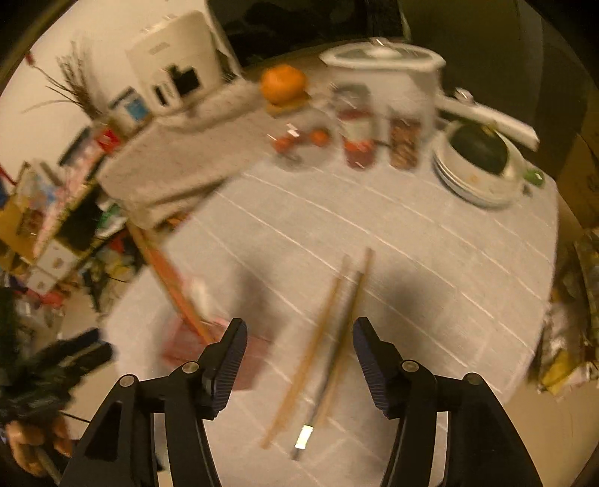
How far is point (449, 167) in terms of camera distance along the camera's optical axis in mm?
281

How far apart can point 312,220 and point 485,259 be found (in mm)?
271

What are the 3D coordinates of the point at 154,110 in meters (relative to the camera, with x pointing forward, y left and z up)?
(0.463, 0.430, 0.449)

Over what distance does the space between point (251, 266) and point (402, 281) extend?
218 mm

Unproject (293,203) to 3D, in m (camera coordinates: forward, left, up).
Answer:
(0.380, 0.012, 0.100)

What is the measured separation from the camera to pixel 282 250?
0.343 m

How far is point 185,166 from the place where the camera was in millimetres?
593

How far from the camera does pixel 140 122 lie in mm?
463

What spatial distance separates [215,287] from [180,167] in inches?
18.66

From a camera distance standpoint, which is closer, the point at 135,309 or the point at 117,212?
the point at 135,309

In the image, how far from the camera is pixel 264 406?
9.68 inches

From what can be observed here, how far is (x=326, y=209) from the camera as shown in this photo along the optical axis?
35.6 centimetres

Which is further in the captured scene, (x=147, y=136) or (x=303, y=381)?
(x=147, y=136)

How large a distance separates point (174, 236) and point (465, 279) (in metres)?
0.527

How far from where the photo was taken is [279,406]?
0.241 metres

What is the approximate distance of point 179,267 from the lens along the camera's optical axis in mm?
389

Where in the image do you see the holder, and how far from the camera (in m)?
(180, 345), 0.220 m

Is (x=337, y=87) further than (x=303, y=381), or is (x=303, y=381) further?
(x=337, y=87)
